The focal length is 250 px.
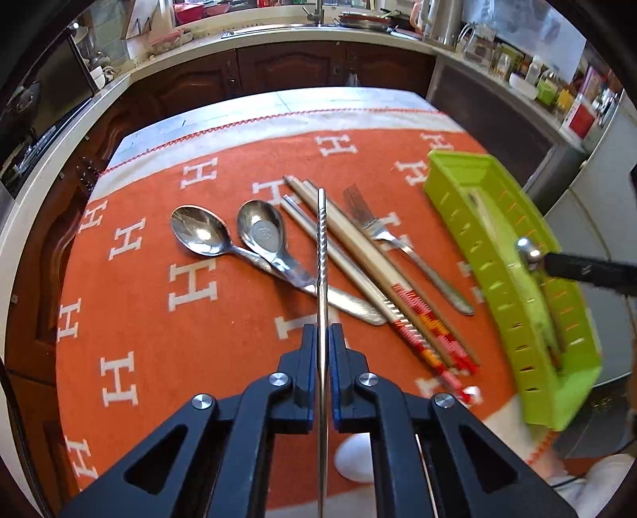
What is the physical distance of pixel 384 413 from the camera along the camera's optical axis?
6.3 centimetres

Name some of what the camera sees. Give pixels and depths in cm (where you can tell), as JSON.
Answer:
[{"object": "twisted metal chopstick", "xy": [321, 247]}, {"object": "fork", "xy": [382, 235], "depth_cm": 21.5}, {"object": "orange cloth", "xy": [159, 319], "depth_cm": 17.1}, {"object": "tray", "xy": [458, 191], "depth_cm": 19.2}]

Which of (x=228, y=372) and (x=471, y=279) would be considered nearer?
(x=228, y=372)

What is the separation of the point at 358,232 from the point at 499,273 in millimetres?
132

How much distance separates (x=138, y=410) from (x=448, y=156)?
1.267 ft

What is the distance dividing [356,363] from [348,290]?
103 mm

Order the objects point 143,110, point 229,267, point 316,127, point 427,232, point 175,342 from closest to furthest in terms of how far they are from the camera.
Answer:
point 175,342 → point 229,267 → point 427,232 → point 316,127 → point 143,110

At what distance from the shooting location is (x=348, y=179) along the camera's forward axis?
0.831 feet

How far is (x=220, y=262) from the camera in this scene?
0.198 m

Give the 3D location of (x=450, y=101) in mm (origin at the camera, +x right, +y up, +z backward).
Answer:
(498, 627, -649)

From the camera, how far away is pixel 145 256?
19.8 cm

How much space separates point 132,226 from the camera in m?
0.215

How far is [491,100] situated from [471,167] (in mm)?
597

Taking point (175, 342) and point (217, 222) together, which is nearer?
point (175, 342)

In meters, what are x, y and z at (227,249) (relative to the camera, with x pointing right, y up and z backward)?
(-0.076, 0.018, -0.200)

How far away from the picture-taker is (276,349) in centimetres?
16.6

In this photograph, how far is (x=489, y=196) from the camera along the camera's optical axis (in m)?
0.256

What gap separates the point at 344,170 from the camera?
26.0 cm
